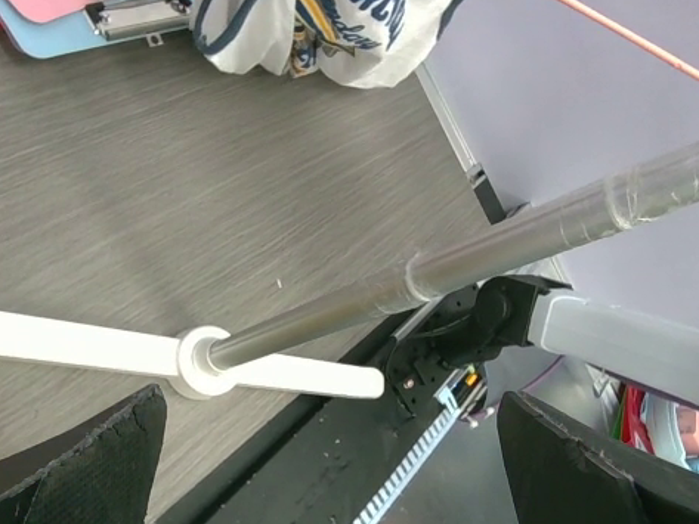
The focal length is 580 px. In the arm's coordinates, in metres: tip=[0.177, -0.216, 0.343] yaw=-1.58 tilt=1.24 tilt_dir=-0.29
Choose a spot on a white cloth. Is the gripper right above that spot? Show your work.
White cloth: pixel (359, 22)
Where the gripper would land: (44, 444)
Error right in the picture ≈ 0.144 m
Error up in the picture ≈ 0.312 m
Picture right, in the arm's axes = (cos(yaw), sin(yaw)) = (cos(-1.58), sin(-1.58)) = (-0.009, -1.000)
Picture up, in the arm's axes = (-sin(yaw), cos(yaw)) = (1.000, -0.009)
Move = error right × picture right + error up × picture up = 0.144 × (-0.009, -1.000) + 0.312 × (1.000, -0.009) = (0.311, -0.147) m
New position = tip + move = (0.177, -0.216) + (0.311, -0.147) = (0.488, -0.363) m
Distance to move = √(0.311² + (-0.147)²) = 0.344 m
Lined up (within 0.02 m)? 0.344 ≥ 0.02, so no
